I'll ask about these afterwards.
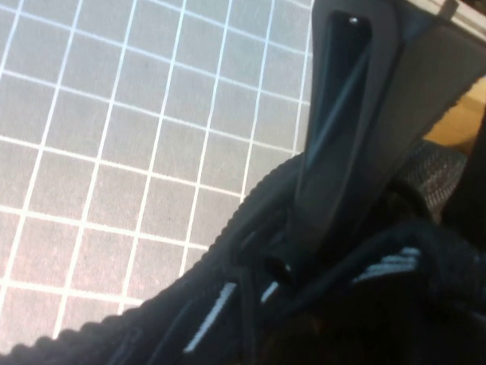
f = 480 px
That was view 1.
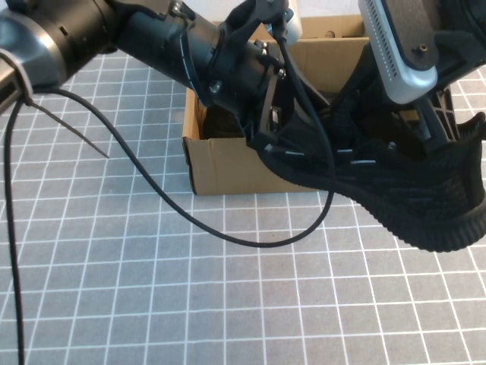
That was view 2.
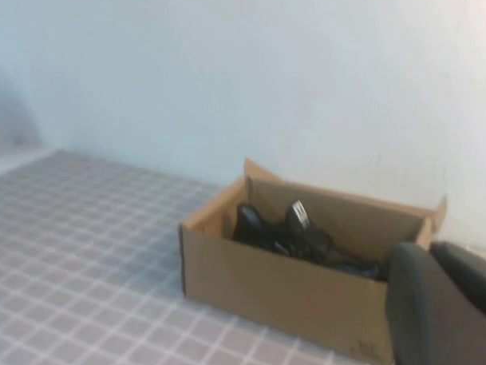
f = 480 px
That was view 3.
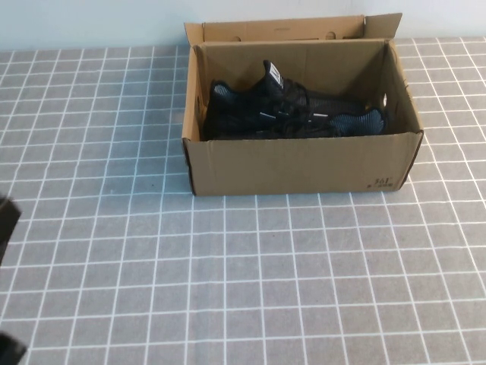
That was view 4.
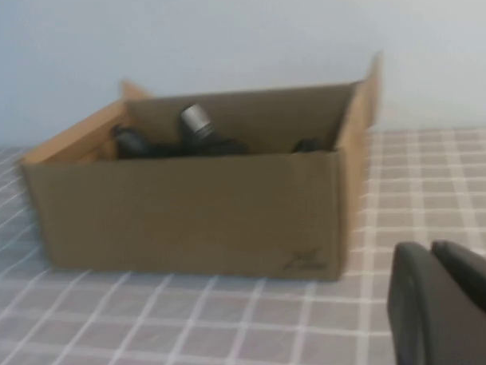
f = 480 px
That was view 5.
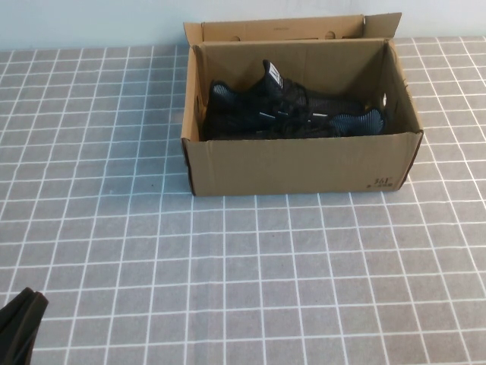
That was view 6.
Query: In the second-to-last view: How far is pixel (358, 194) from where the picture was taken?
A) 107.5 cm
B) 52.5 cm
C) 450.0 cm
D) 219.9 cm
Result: B
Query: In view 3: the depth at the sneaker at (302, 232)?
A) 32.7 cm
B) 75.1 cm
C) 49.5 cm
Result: B
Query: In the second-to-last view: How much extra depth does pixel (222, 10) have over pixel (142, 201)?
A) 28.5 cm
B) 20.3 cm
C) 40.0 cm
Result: A
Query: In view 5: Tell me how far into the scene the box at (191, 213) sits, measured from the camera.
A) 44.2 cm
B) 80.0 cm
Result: A
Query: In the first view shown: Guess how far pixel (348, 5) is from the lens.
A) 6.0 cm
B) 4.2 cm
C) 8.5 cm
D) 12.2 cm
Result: D
